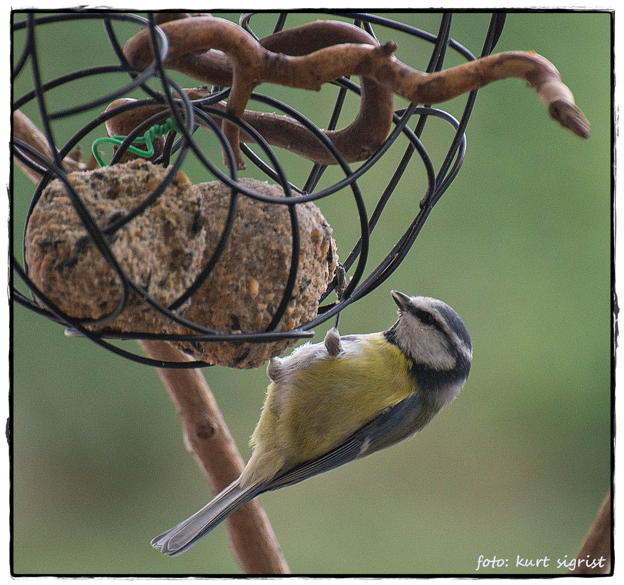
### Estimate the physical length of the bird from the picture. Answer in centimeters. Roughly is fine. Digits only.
12

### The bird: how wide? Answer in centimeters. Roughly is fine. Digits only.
4

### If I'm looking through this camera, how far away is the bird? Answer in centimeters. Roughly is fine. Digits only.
30

